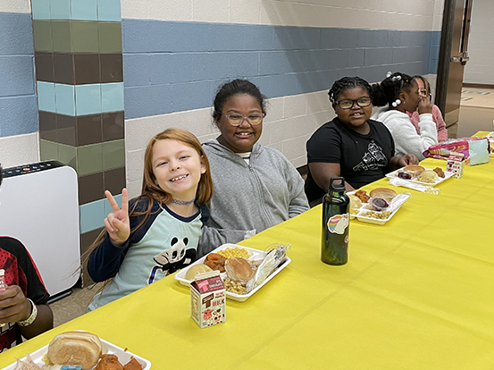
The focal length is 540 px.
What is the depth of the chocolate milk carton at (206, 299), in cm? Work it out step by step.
Edges: (207, 272), (209, 326)
True span ~ 11.6 cm
Span in the image = sqrt((209 - 207)**2 + (326 - 272)**2) = 54 px
Depth = focal length * true span / span in the image = 540 * 11.6 / 54 = 116.0 cm
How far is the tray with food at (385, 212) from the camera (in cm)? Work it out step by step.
Edges: (349, 195), (410, 195)
True span ~ 22.1 cm
Span in the image = 410 - 349 = 61 px
Depth = focal length * true span / span in the image = 540 * 22.1 / 61 = 195.6 cm
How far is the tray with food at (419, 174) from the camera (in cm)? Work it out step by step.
Edges: (391, 172), (449, 178)
True span ~ 25.8 cm
Span in the image = sqrt((449 - 391)**2 + (178 - 172)**2) = 58 px
Depth = focal length * true span / span in the image = 540 * 25.8 / 58 = 240.2 cm
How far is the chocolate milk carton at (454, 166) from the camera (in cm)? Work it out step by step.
Edges: (455, 152), (455, 178)
True span ~ 12.0 cm
Span in the image = 178 - 152 = 26 px
Depth = focal length * true span / span in the image = 540 * 12.0 / 26 = 249.2 cm
